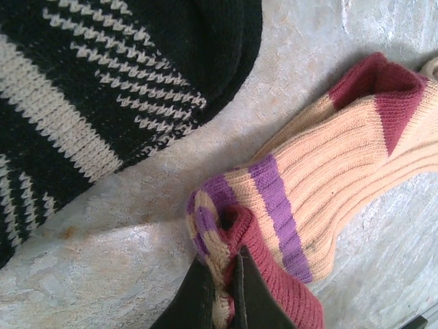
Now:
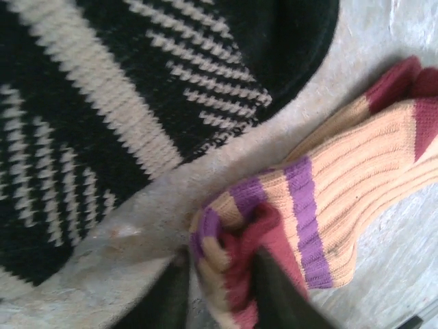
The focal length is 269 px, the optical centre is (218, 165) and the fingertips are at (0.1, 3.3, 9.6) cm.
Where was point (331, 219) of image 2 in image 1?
[308, 216]
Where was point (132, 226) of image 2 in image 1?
[86, 228]
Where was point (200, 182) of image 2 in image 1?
[153, 184]
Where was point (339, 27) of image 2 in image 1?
[286, 28]
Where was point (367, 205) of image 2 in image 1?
[345, 200]
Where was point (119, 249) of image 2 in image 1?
[75, 250]
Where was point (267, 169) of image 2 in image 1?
[233, 168]
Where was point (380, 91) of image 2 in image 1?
[343, 89]
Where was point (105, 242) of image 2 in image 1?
[59, 244]
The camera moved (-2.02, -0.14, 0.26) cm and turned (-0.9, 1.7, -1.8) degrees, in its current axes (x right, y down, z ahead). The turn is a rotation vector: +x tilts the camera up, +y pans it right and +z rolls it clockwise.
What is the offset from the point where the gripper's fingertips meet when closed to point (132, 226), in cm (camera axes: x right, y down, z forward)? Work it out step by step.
In image 1: (86, 228)
Lens distortion: small
Corrected for the turn = (86, 228) rotated by (0.9, -1.7, 1.8) degrees = (75, 220)
Shift in x = 75 - 132 = -57 px
Pixels from centre = 75 - 218 = -143 px
Depth = (focal length * move right - pixels from centre * move ahead) / shift = (269 * (-2.02) - (-143) * 0.26) / (-57) = (-543.38 - (-37.18)) / (-57) = -506.2 / (-57) = 8.9 cm
Right of the camera = (x - centre x) * depth / focal length = (132 - 218) * 8.9 / 269 = -2.8 cm
Down from the camera = (y - centre y) * depth / focal length = (226 - 165) * 8.9 / 269 = 2.0 cm
Offset = (right, down, depth) - fingertips = (-2.8, 2.0, 8.9) - (0.1, 3.3, 9.6) = (-2.9, -1.3, -0.7) cm
Would the fingertips close on that exact spot? maybe
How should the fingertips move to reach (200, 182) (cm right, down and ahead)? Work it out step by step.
In image 1: (153, 184)
Lens distortion: small
Corrected for the turn = (153, 184) rotated by (0.9, -1.7, 1.8) degrees = (144, 178)
Shift in x = 144 - 200 = -56 px
Pixels from centre = 144 - 218 = -74 px
Depth = (focal length * move right - pixels from centre * move ahead) / shift = (269 * (-2.02) - (-74) * 0.26) / (-56) = (-543.38 - (-19.24)) / (-56) = -524.14 / (-56) = 9.4 cm
Right of the camera = (x - centre x) * depth / focal length = (200 - 218) * 9.4 / 269 = -0.6 cm
Down from the camera = (y - centre y) * depth / focal length = (182 - 165) * 9.4 / 269 = 0.6 cm
Offset = (right, down, depth) - fingertips = (-0.6, 0.6, 9.4) - (0.1, 3.3, 9.6) = (-0.7, -2.7, -0.2) cm
Would the fingertips close on that exact spot? no
